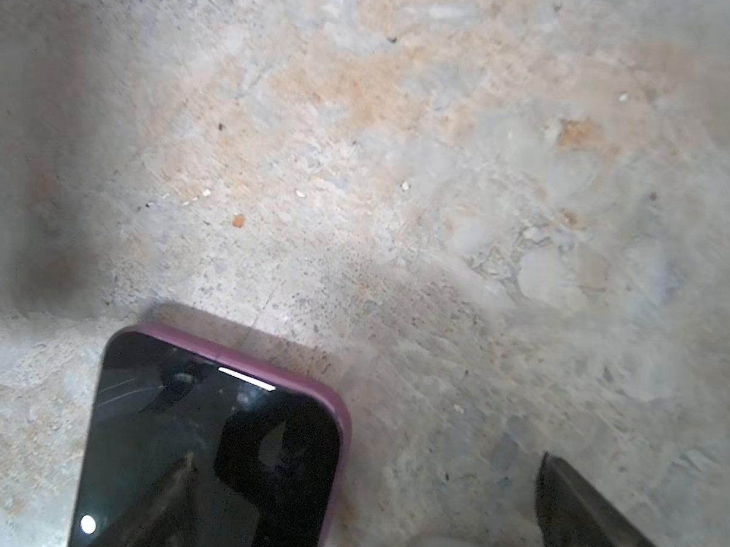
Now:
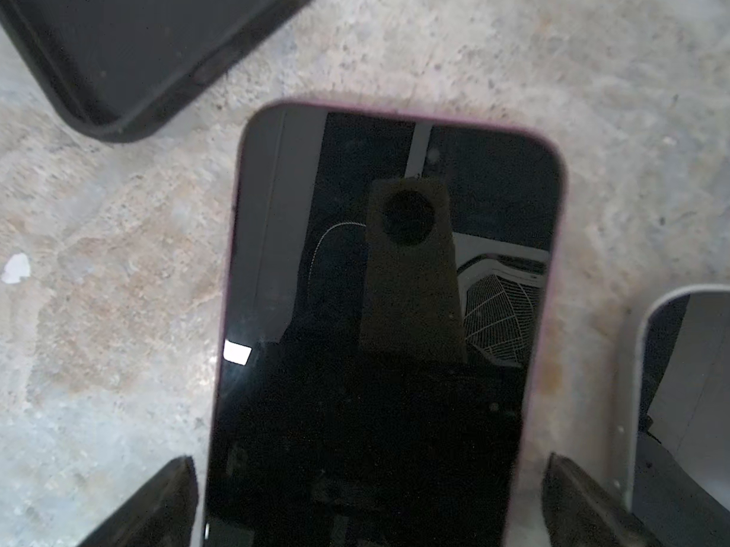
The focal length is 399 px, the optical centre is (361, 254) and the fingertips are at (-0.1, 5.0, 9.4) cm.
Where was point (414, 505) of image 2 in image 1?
out of view
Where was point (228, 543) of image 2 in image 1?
out of view
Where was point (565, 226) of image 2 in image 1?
[367, 462]
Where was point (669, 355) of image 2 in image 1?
out of view
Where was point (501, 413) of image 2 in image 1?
out of view
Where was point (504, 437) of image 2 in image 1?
out of view
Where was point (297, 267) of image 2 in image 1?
[136, 462]
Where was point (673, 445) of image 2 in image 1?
out of view
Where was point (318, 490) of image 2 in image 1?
out of view
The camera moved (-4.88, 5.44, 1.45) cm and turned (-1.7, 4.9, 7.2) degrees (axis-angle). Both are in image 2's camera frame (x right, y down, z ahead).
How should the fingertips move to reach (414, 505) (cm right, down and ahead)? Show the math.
Match in image 1: out of view, so can't triangulate
Estimated depth ≈ 9.2 cm
Right of the camera ≈ 1.2 cm
Down from the camera ≈ 5.4 cm
From the fingertips = (right, down, depth) − fingertips = (1.2, 5.4, 9.2) − (-0.1, 5.0, 9.4) = (1.3, 0.4, -0.2) cm
If I closed now, would that point be between the fingertips? yes
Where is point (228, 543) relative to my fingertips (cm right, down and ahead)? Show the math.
Match in image 1: out of view, so can't triangulate
Estimated depth ≈ 9.8 cm
Right of the camera ≈ -3.3 cm
Down from the camera ≈ 6.6 cm
From the fingertips = (right, down, depth) − fingertips = (-3.3, 6.6, 9.8) − (-0.1, 5.0, 9.4) = (-3.2, 1.6, 0.4) cm
If I closed now, would that point be between the fingertips? maybe
